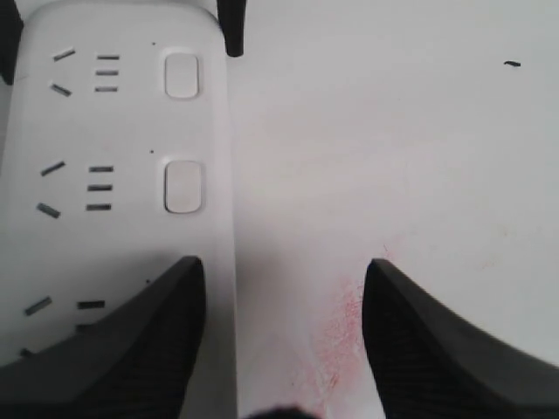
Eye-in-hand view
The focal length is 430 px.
Prompt: depth check: the spot at pixel x=506, y=277 beyond the spot at pixel x=120, y=97? (Y/N)
Response: Y

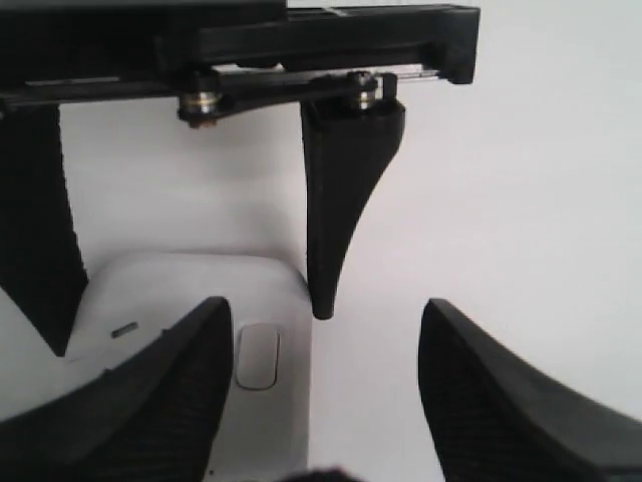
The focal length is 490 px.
Prompt: depth check: the spot at pixel x=631, y=386 beyond the spot at pixel x=223, y=112? (Y/N)
Response: Y

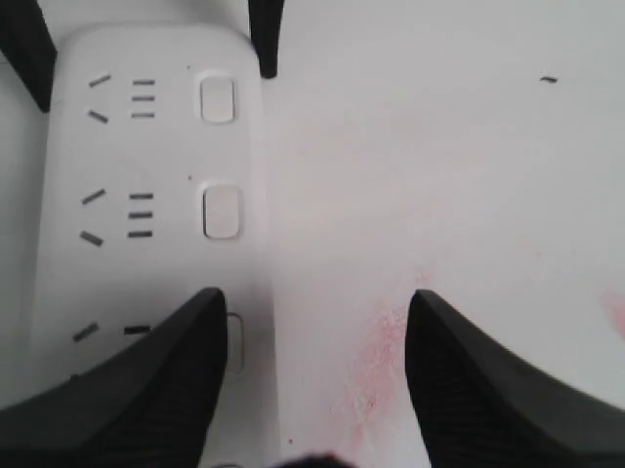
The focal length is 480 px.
Prompt: depth check: the spot at pixel x=458, y=87 beyond the spot at pixel x=229, y=382? (Y/N)
Response: Y

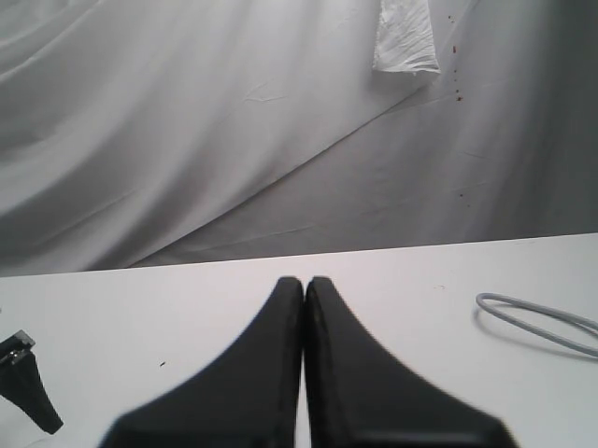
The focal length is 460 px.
Prompt: depth check: the spot at pixel x=395, y=157 beyond the spot at pixel x=493, y=363? (Y/N)
Response: Y

